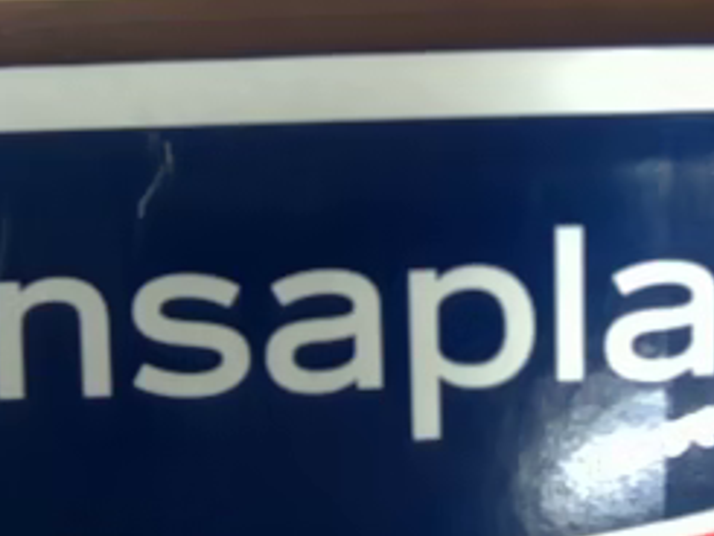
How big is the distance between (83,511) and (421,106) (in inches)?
1.16

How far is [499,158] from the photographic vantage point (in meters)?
0.051

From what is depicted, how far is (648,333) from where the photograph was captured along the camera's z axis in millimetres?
53

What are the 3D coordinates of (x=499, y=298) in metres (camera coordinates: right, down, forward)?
(0.008, 0.002, 0.052)

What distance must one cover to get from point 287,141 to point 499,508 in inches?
0.95

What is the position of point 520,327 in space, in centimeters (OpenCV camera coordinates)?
(0.9, 0.3, 5.2)

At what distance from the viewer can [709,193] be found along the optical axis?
5.1cm

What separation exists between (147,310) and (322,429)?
0.012 meters

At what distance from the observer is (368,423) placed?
53 millimetres

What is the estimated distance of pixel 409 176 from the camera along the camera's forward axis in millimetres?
51

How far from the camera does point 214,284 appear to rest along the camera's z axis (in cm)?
5.1

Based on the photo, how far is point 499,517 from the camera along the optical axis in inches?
2.15

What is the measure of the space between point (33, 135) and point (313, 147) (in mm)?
15

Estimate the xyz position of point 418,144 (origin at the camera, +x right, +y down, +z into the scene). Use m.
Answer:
(0.003, -0.007, 0.051)

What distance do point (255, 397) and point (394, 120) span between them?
0.056 ft

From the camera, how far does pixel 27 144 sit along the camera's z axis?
0.051 meters

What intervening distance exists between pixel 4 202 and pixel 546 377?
31mm

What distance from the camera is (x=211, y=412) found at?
0.053m
